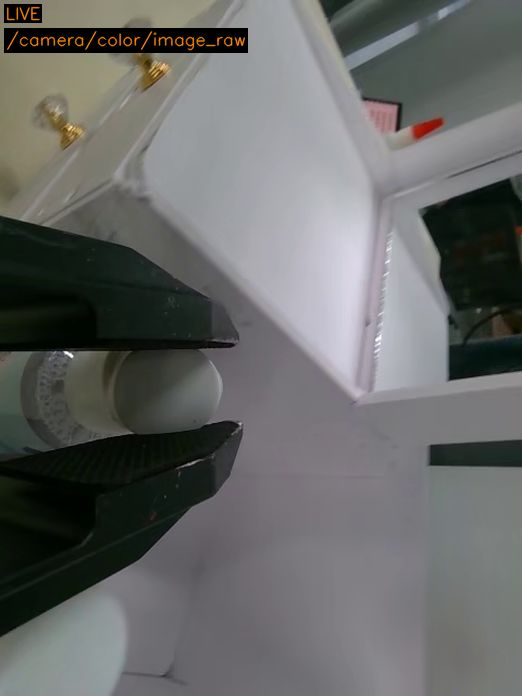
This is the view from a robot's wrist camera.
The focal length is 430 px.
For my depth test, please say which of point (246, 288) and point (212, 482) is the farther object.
Point (246, 288).
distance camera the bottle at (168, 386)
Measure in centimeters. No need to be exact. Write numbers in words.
Eight centimetres.
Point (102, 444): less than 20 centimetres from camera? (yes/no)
Yes.
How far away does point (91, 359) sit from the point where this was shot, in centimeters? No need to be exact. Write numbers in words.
Nine centimetres.
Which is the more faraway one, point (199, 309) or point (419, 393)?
Point (419, 393).
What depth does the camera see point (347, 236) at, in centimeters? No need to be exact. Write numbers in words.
Twenty centimetres.
